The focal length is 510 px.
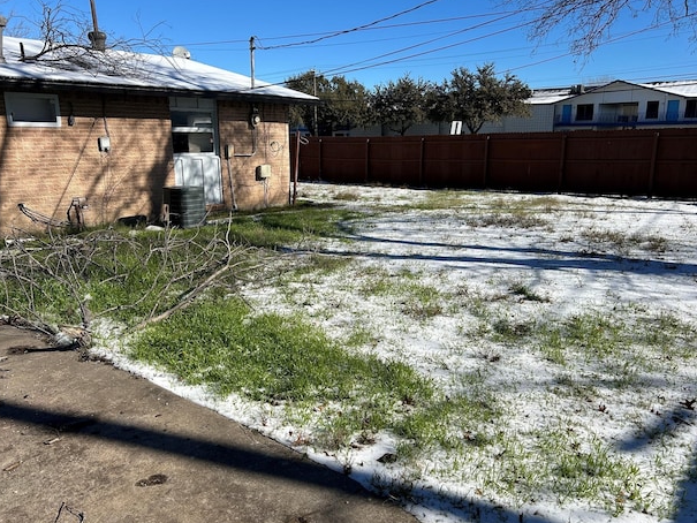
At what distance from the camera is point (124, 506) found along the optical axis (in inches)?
100.0

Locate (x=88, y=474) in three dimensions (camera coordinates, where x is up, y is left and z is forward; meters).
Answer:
(-1.15, 1.41, 2.80)

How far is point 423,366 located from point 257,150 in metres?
10.8

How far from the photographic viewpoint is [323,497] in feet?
8.46

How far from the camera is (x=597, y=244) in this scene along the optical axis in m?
8.45

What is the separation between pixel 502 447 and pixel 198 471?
1706 millimetres

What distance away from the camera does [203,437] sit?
313 cm

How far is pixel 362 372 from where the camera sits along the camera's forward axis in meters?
3.86

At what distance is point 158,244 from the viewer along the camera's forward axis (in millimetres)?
6838

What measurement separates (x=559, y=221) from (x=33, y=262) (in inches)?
379

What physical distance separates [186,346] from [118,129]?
8.02 meters

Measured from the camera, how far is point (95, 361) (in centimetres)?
429

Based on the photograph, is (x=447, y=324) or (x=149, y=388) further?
(x=447, y=324)

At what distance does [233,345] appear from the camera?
4.39 metres

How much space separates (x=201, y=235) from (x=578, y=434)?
24.3 ft

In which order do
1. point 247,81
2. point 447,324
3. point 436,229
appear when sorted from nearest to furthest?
1. point 447,324
2. point 436,229
3. point 247,81

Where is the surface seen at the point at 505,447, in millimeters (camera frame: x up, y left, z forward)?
(-1066, -898, 2929)

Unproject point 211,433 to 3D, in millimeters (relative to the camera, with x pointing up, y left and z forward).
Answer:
(-1055, 839, 3158)

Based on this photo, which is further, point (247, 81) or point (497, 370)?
point (247, 81)

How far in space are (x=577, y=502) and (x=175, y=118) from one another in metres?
11.7

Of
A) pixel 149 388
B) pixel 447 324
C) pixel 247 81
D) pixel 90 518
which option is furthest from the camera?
pixel 247 81

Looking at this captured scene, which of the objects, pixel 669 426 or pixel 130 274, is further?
pixel 130 274

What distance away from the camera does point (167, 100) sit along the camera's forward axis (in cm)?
1150
